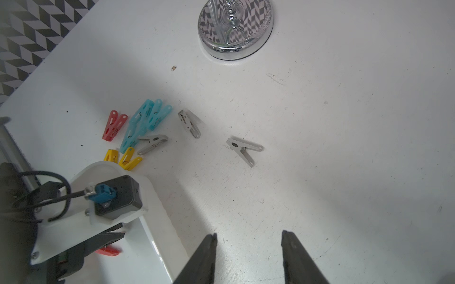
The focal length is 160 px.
What's the sideways correction so the jaws line up with the red clothespin at x=114, y=124? Answer in a sentence.
I'd say 23.0 centimeters to the left.
Is the closest approach of the TCP's axis to the grey clothespin at x=239, y=146 within 3.9 centimeters? (yes/no)
yes
Along the gripper's forward direction, how far do the fingertips have left to the grey clothespin at x=239, y=146? Tell me briefly.
Approx. 16.3 centimeters.
What advance is still needed to bring the fingertips level with the red clothespin at x=114, y=124? Answer in a sentence.
That'd be 21.7 centimeters.
